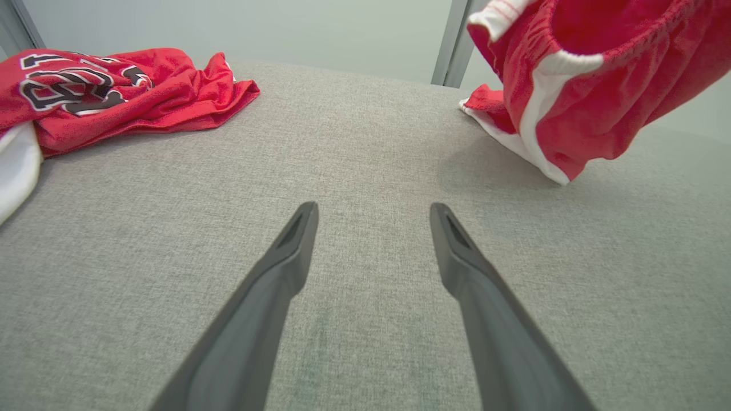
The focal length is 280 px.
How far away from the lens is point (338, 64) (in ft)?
2.173

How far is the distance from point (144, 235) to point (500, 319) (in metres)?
0.193

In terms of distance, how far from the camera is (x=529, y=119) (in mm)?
170

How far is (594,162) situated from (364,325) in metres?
0.287

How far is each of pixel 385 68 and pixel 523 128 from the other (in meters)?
0.558

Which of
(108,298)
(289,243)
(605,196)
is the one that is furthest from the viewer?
(605,196)

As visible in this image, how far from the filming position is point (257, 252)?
0.165 meters

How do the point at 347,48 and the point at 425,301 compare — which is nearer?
the point at 425,301

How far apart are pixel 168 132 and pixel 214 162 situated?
0.199 ft

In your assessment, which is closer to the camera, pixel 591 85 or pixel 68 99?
pixel 591 85

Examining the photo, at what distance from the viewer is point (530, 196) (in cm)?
22.6

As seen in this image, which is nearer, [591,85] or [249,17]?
[591,85]

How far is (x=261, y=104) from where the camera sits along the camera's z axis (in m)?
0.282

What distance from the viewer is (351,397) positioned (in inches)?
4.97

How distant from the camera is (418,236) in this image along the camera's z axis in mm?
186

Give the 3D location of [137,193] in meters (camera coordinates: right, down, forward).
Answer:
(-0.155, -0.003, 0.184)

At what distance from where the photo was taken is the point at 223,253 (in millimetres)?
162

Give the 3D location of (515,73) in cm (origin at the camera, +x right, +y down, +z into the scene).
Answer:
(8.6, -7.1, 15.8)

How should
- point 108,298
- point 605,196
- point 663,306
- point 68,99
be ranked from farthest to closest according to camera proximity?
point 605,196
point 68,99
point 663,306
point 108,298

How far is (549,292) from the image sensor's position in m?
0.169

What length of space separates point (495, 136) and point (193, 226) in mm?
276

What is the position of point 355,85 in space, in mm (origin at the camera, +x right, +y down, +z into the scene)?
(-13, -142, 351)

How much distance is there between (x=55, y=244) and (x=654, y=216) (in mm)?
438
